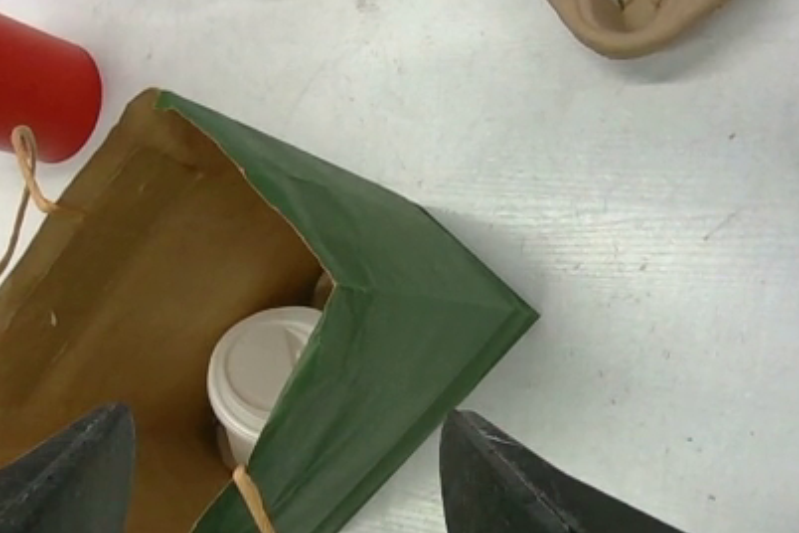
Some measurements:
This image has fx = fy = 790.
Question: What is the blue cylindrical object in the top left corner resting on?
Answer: It's red, on a white surface.

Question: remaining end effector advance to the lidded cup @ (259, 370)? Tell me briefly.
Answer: Something like 181 mm.

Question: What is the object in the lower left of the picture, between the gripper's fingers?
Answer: A paper bag with a cup inside.

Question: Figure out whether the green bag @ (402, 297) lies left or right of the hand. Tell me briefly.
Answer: I'd say right.

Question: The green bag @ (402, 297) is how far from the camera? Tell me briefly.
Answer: I'd estimate 300 mm.

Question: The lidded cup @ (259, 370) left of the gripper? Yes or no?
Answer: yes

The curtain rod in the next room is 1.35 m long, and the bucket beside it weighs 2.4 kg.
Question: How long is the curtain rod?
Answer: The curtain rod is 1.35 m long.

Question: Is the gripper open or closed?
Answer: Open.

